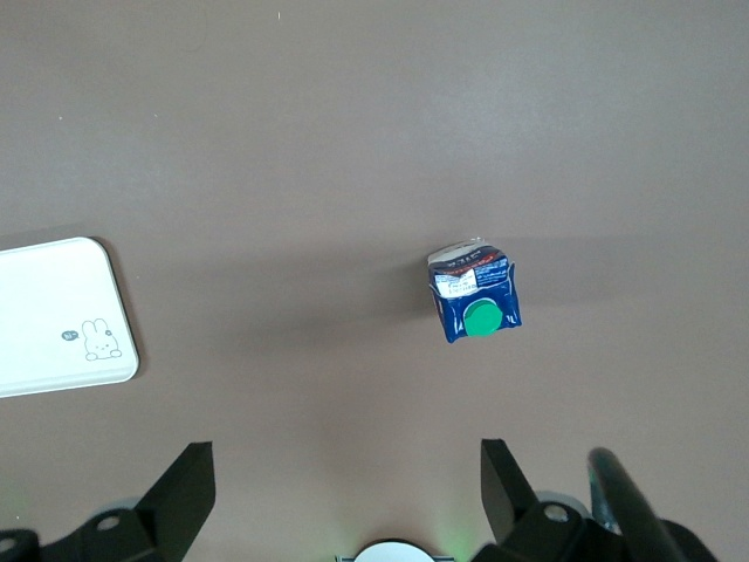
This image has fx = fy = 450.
how far the milk at column 474, row 299 from gripper fingers 25.5 cm.
